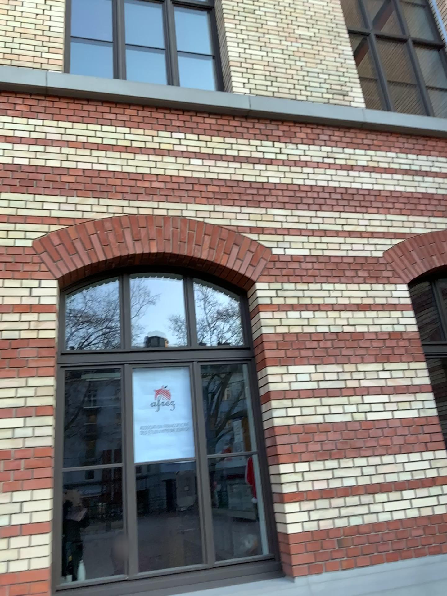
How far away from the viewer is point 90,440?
3859mm

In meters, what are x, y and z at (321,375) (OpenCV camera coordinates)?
(0.85, 0.72, 4.26)

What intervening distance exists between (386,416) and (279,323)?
47.8 inches

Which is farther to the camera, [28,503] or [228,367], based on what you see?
[228,367]

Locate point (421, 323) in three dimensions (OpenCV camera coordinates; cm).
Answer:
(185, 30, 460)

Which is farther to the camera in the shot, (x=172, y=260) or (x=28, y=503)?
(x=172, y=260)

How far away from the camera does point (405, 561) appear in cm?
385

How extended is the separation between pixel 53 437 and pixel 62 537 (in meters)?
0.68

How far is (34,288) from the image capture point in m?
3.90

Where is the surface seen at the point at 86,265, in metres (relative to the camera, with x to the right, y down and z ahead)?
(-1.13, -0.22, 4.10)

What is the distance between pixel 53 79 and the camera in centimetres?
462

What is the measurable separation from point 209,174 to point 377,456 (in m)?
2.93

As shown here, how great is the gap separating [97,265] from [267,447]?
206 cm

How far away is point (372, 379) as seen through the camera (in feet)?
14.3

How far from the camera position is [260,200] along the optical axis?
476 centimetres

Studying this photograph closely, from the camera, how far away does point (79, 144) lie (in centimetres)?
448

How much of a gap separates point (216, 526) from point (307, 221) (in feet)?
9.27

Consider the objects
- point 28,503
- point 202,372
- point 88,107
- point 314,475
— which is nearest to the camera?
point 28,503

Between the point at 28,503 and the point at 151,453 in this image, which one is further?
the point at 151,453

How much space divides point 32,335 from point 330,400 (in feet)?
8.10

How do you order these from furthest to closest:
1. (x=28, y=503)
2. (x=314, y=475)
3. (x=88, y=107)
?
(x=88, y=107) → (x=314, y=475) → (x=28, y=503)

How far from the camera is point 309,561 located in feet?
12.1

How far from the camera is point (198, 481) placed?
3.93 m
